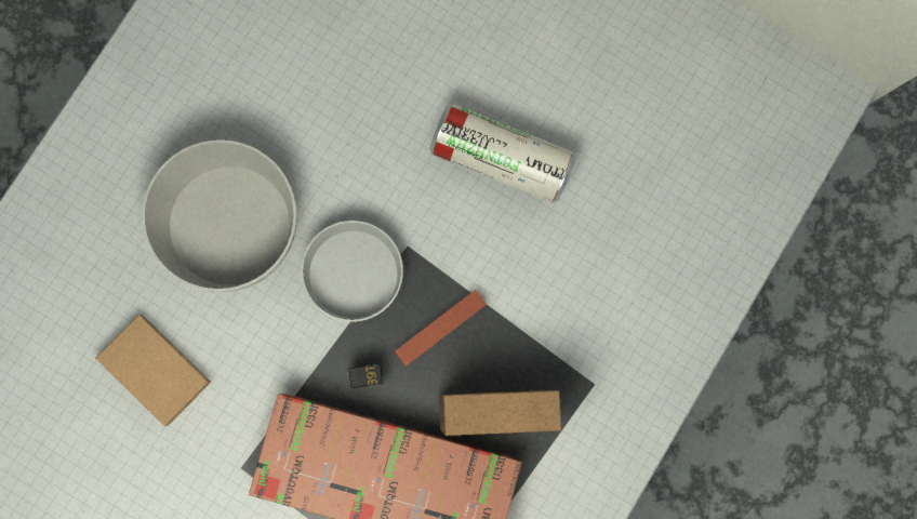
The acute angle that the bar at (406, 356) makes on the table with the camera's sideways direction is 38°.
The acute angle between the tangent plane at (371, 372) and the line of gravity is 90°.
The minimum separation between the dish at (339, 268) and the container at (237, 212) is 14 mm.
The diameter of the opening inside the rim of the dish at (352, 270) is 92 mm.
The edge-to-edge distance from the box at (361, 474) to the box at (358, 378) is 22 mm.
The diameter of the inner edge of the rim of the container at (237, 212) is 135 mm.
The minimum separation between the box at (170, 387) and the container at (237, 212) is 54 mm.
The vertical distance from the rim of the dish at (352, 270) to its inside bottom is 34 mm.
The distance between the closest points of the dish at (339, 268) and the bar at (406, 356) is 38 mm.
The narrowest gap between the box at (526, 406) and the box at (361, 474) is 6 mm.
